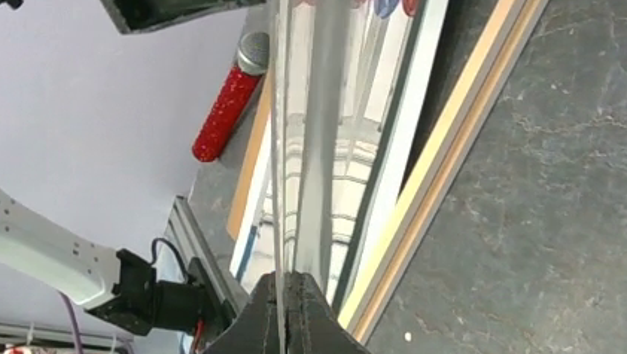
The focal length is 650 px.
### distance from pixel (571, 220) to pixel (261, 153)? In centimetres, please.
~46.2 cm

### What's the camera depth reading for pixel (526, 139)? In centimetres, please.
The depth is 39.7 cm.

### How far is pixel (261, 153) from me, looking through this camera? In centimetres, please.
76.5 cm, roughly.

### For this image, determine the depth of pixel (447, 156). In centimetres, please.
45.3 cm, roughly.

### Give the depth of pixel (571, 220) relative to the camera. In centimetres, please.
Around 35.2 cm.

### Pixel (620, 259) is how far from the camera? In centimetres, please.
32.1 cm, roughly.

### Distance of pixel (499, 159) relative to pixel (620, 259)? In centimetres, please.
Straight line: 11.2 cm.

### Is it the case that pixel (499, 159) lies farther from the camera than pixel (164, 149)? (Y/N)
N

